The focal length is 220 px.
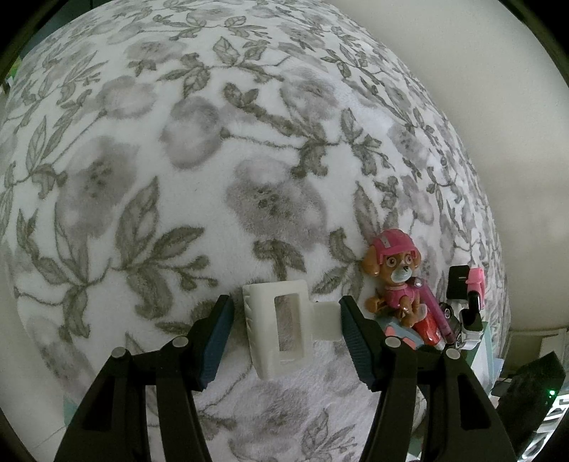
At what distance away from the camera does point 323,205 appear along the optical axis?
0.152 metres

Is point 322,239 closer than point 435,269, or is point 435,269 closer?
point 322,239

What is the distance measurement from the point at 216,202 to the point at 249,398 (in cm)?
12.6

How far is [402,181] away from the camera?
194 millimetres

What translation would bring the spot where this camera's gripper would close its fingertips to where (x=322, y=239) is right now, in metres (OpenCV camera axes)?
(0.027, -0.038, 0.017)

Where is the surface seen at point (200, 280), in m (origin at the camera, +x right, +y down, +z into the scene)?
(-0.047, 0.021, 0.116)

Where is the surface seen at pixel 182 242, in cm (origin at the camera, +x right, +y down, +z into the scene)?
(-5.7, -0.1, 11.5)

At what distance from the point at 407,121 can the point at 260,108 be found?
21.3cm

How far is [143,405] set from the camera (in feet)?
0.152

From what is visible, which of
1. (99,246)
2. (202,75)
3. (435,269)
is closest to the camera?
(99,246)

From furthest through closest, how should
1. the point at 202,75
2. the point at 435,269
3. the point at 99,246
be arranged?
the point at 435,269 > the point at 202,75 > the point at 99,246

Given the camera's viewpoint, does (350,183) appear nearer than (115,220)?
No

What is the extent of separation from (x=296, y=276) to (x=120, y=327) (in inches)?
4.51

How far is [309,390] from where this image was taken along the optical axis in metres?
0.128

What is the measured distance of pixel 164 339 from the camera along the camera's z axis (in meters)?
0.102

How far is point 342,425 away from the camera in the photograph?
0.133m

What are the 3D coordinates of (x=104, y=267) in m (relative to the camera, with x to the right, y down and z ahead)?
(-0.104, 0.013, 0.095)

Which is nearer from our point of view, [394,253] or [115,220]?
[115,220]

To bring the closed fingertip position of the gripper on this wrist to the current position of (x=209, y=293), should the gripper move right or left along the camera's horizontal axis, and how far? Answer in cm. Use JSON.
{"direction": "left", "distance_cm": 4.2}

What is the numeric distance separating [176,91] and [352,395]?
277 mm

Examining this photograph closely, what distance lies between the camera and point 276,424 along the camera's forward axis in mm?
115

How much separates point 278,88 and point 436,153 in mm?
248

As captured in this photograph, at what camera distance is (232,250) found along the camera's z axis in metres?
0.125

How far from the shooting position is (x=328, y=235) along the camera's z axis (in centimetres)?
15.0

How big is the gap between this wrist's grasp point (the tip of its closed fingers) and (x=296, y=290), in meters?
0.017

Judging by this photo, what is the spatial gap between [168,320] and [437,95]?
0.598m

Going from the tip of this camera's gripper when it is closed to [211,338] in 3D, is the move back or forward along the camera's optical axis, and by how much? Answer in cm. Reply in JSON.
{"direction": "back", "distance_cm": 5.6}
